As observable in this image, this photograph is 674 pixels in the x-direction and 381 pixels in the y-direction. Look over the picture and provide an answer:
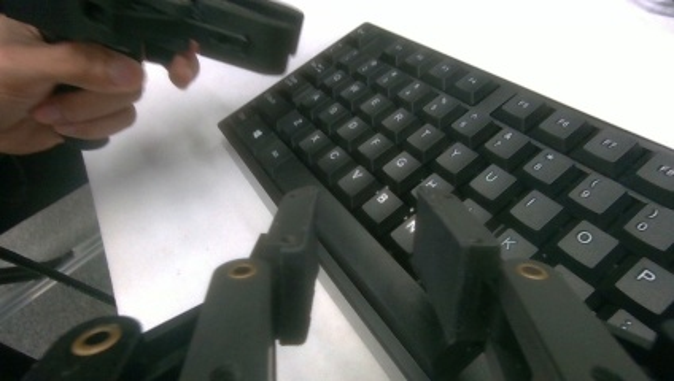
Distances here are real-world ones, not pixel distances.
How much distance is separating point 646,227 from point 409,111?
103mm

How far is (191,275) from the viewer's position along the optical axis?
0.578ft

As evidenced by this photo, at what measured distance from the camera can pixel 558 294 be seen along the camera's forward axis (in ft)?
0.194

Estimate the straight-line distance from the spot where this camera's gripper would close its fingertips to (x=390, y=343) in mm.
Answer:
47

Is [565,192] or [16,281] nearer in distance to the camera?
[565,192]

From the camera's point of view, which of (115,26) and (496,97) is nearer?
(115,26)

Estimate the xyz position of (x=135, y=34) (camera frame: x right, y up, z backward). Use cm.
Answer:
(-7.9, 6.1, -13.5)

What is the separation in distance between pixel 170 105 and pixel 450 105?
0.742 feet

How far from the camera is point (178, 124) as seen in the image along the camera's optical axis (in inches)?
10.36

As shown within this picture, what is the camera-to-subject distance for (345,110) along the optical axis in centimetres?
18.9

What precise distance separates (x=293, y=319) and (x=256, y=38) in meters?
0.127

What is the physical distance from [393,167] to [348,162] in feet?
0.075

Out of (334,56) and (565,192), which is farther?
(334,56)

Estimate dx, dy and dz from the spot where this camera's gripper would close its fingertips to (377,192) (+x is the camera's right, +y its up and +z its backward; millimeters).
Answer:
(9, 5, -42)

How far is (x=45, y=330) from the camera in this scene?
3.308 feet

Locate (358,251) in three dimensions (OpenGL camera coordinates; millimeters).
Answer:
(9, -25, -138)

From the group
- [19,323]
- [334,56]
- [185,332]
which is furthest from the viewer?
[19,323]

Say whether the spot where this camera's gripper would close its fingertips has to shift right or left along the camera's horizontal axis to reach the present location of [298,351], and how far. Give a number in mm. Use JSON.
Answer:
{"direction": "left", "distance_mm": 24}

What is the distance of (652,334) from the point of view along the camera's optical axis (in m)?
0.095

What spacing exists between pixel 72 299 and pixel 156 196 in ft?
3.721

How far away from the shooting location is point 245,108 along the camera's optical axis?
222mm

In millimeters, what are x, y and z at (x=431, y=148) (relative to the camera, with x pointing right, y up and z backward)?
(43, 19, -156)

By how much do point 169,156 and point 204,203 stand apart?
6.3 centimetres

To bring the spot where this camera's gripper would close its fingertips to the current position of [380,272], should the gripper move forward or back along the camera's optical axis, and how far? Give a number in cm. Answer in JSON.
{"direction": "forward", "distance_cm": 1.8}

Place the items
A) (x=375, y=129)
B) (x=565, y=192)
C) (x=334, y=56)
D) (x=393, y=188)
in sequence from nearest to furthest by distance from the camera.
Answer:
(x=565, y=192) → (x=393, y=188) → (x=375, y=129) → (x=334, y=56)

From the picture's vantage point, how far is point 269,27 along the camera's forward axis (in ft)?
0.496

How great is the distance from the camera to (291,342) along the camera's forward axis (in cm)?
7.7
